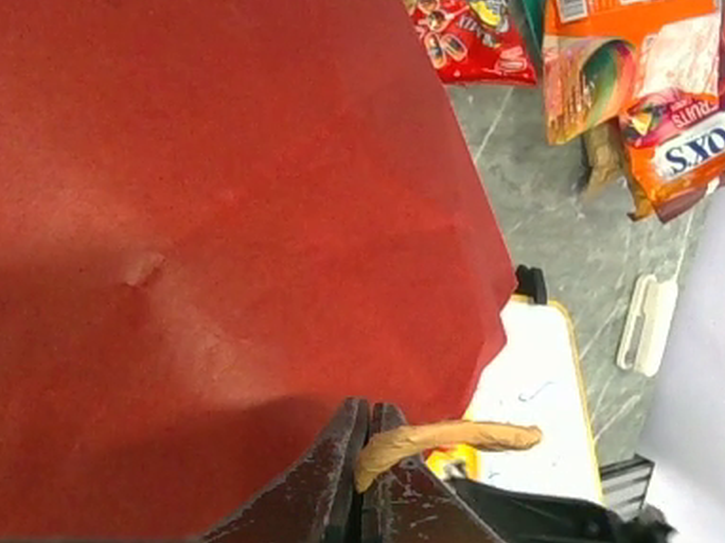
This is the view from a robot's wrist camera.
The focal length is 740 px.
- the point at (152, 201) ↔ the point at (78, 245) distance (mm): 18
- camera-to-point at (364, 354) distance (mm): 167
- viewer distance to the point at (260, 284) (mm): 165
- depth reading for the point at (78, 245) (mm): 157
